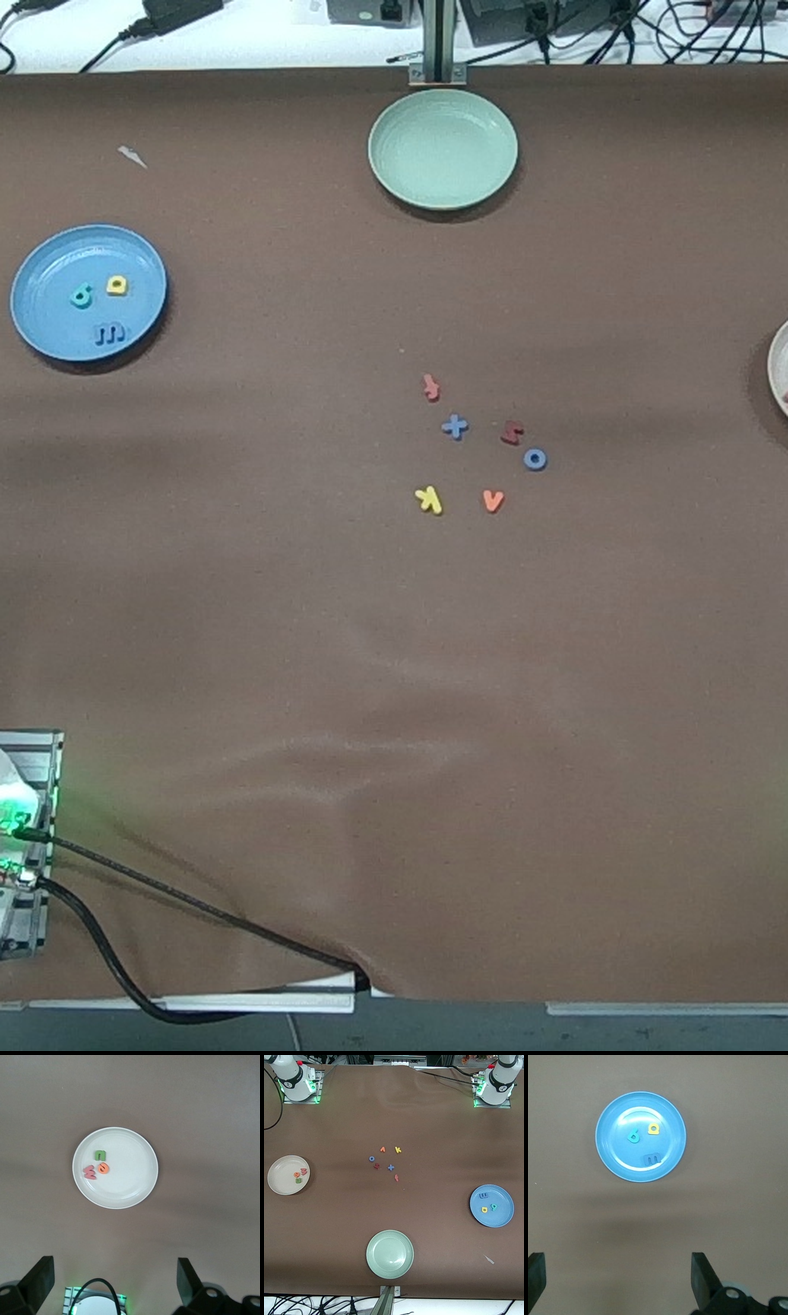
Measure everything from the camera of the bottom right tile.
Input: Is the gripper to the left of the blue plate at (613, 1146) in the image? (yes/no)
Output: No
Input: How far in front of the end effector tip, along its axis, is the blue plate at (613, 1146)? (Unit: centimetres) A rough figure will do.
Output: 41 centimetres
